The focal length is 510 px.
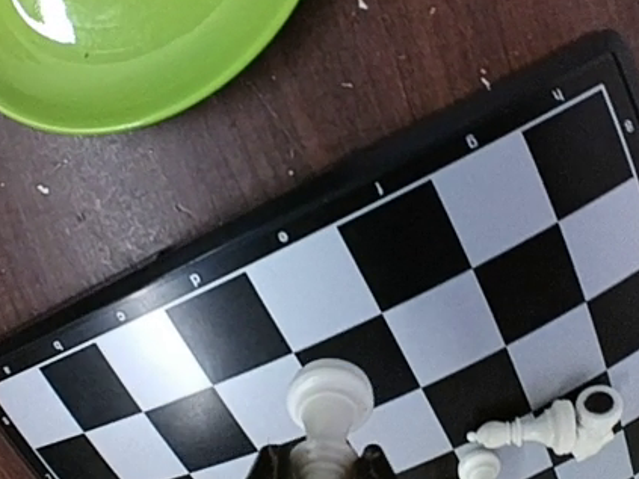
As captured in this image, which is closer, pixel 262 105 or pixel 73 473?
pixel 262 105

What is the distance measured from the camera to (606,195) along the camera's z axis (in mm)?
148

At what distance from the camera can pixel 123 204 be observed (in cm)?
17.1

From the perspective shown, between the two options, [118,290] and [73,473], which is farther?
[73,473]

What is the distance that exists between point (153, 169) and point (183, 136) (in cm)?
1.6

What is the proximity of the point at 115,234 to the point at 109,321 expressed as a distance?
0.102 ft

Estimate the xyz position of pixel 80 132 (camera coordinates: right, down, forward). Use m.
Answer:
(-0.074, -0.032, 0.145)

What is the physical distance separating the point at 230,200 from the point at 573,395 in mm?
141

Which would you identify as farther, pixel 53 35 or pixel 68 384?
pixel 68 384

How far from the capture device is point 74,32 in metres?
0.152

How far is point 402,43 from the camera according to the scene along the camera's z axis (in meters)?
0.154

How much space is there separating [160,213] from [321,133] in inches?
2.42

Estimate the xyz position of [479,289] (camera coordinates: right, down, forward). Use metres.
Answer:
(0.051, 0.016, 0.157)

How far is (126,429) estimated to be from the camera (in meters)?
0.177

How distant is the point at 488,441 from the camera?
0.164m

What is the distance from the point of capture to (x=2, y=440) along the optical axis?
0.206 metres

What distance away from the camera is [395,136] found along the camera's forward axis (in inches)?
6.36

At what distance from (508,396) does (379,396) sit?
0.150 ft

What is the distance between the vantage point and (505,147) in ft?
0.476

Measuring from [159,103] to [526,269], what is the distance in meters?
0.125

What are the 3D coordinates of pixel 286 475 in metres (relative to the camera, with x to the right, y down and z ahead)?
(-0.006, 0.041, 0.084)
